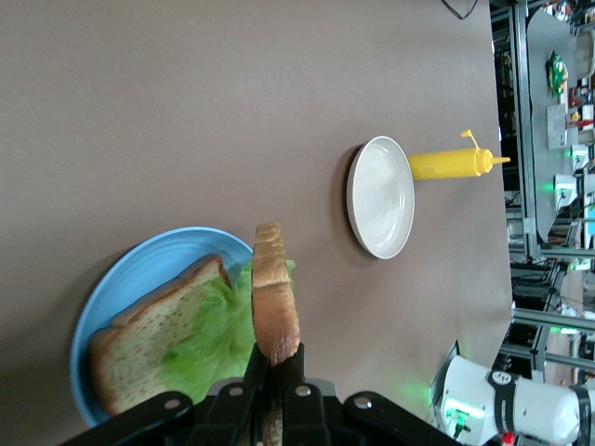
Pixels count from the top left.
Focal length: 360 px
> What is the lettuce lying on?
The lettuce is lying on a slice of bread.
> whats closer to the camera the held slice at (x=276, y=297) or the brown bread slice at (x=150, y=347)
The held slice
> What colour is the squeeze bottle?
The squeeze bottle is yellow.
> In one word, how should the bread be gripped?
Gently
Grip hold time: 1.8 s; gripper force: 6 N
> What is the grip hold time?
The grip hold time is 1.8 s.
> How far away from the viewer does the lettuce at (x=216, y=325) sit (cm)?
34.3 cm
